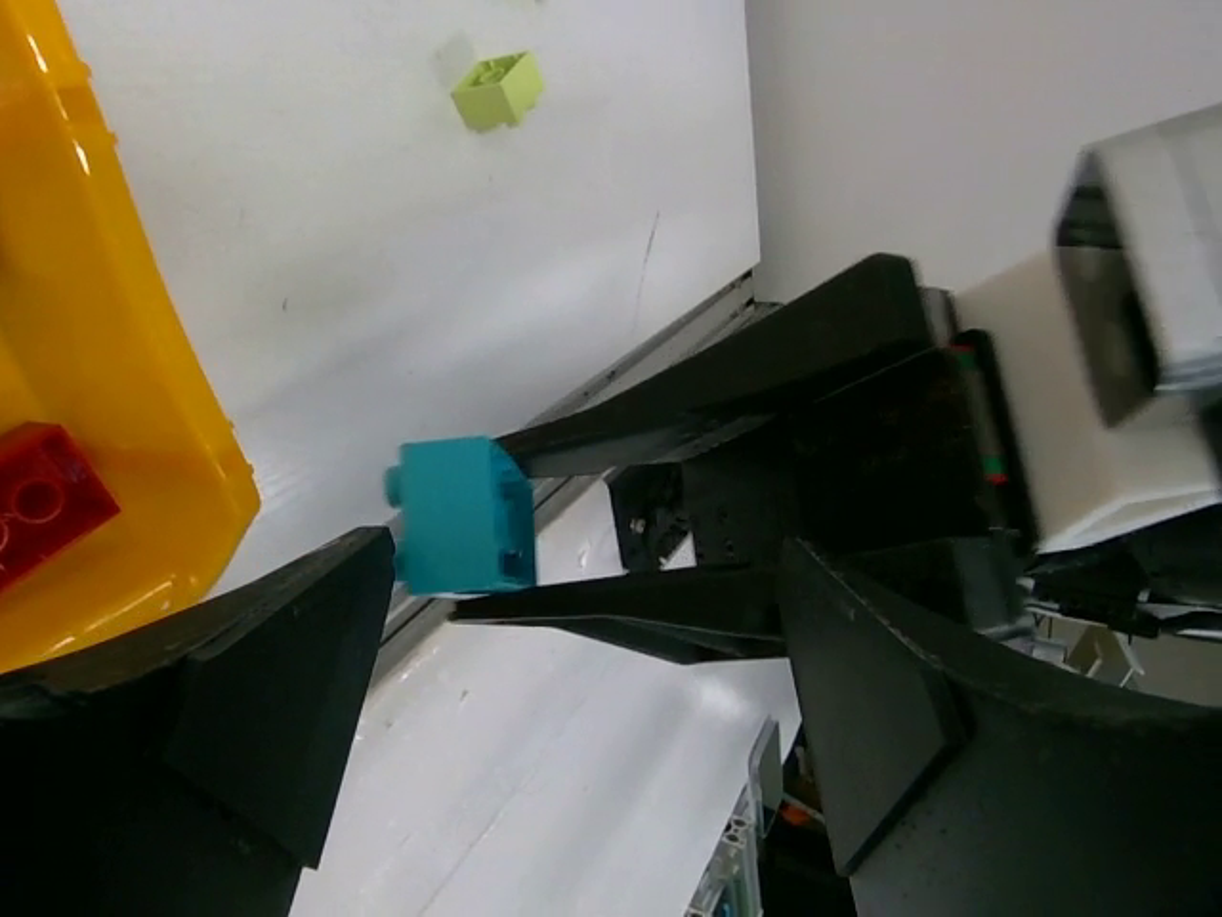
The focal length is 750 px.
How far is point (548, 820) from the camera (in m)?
0.513
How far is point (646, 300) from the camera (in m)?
0.554
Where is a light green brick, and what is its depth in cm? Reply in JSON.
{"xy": [493, 90], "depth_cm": 35.2}
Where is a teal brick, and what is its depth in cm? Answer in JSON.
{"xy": [463, 518], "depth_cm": 16.0}
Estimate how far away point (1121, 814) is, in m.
0.053
